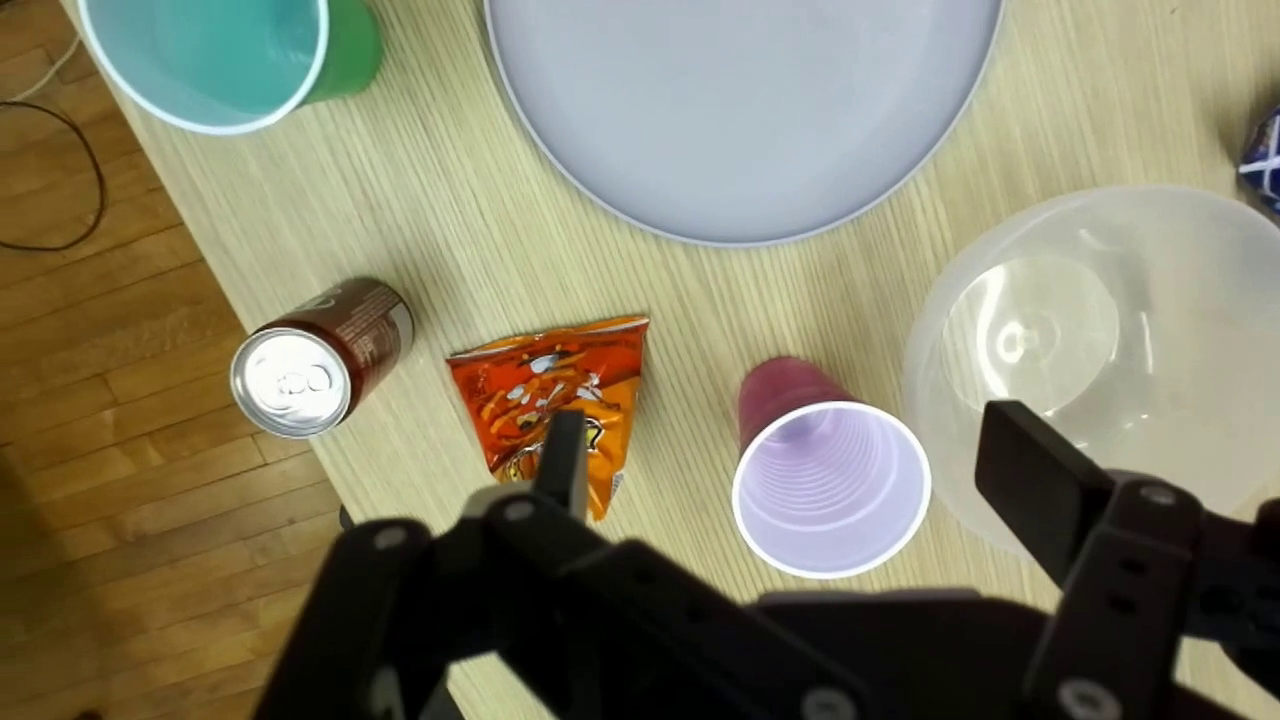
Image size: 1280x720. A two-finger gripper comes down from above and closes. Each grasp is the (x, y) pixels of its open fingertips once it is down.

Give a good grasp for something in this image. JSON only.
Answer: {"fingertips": [[264, 301], [372, 420]]}

